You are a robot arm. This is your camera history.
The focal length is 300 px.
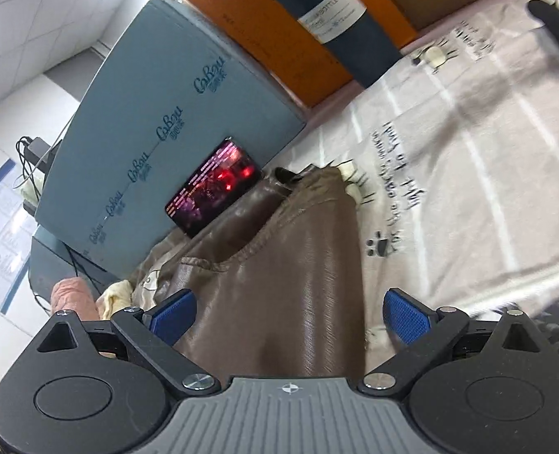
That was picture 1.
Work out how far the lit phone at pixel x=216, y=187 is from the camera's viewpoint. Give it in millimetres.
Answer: 417mm.
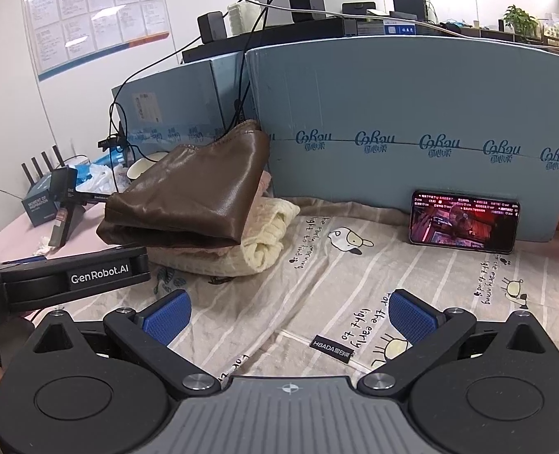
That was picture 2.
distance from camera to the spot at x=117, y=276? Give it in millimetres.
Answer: 145mm.
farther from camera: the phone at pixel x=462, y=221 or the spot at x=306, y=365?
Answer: The phone at pixel x=462, y=221.
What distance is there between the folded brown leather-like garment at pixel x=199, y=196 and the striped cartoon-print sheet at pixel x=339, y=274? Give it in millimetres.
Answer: 191mm.
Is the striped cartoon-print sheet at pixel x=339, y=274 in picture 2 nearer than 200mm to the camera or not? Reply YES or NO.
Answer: NO.
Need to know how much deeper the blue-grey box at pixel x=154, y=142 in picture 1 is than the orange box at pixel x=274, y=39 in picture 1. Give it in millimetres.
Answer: 61mm.
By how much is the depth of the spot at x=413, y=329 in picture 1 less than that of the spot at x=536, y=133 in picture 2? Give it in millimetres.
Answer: 168mm.
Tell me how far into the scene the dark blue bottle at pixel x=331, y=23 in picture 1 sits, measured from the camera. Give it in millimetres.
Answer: 254mm.
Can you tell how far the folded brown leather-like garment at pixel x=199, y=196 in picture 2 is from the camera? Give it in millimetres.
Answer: 348mm.
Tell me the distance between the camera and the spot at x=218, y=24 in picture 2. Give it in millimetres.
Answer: 509mm.
